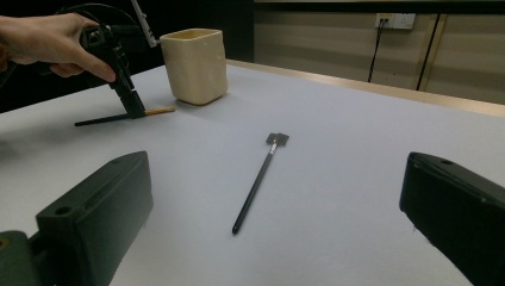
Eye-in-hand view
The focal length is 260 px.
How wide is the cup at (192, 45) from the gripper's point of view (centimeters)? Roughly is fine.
10 cm
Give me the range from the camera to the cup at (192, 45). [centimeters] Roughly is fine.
39 cm
